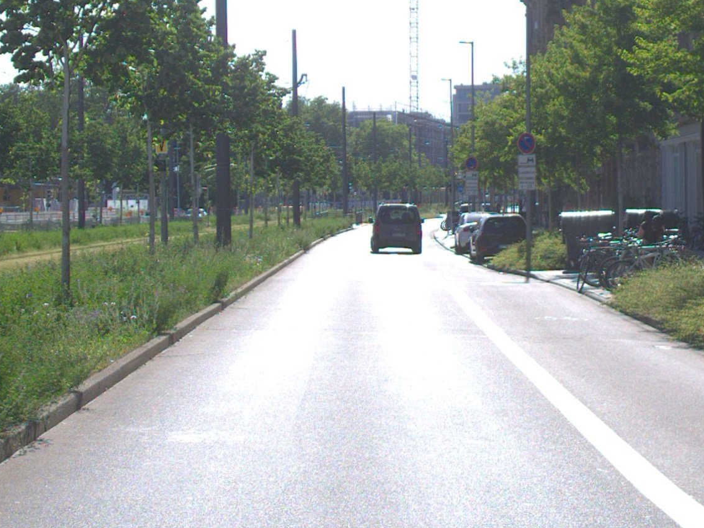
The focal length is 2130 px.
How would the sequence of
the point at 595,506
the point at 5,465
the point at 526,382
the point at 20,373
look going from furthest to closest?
1. the point at 526,382
2. the point at 20,373
3. the point at 5,465
4. the point at 595,506

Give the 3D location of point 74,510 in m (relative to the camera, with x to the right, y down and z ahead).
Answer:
(-1.42, 1.26, 10.95)

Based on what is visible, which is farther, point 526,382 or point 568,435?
point 526,382

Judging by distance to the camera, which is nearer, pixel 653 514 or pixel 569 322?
pixel 653 514

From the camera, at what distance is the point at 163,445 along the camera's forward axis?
554 inches

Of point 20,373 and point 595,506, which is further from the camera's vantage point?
point 20,373

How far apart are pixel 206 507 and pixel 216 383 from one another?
26.0 feet

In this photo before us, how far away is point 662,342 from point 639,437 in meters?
12.1

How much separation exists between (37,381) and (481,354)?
9.64m

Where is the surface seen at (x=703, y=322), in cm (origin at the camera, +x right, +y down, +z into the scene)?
(436, 73, 2629)

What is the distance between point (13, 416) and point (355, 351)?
10.5 metres

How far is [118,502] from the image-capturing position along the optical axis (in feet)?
37.0

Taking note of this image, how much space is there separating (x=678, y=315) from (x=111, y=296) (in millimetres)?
8664

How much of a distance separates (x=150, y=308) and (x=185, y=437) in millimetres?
9784

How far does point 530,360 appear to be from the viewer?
2275cm

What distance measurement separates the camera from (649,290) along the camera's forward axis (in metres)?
33.9

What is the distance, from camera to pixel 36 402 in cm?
1389

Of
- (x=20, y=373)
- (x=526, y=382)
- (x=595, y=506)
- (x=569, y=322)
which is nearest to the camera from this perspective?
(x=595, y=506)

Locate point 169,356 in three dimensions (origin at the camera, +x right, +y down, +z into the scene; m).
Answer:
(-1.86, 0.93, 21.64)

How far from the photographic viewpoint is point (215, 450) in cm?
1377

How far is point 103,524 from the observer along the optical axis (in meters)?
10.5

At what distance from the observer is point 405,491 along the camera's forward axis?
11946 millimetres

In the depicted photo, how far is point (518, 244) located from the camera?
6344cm
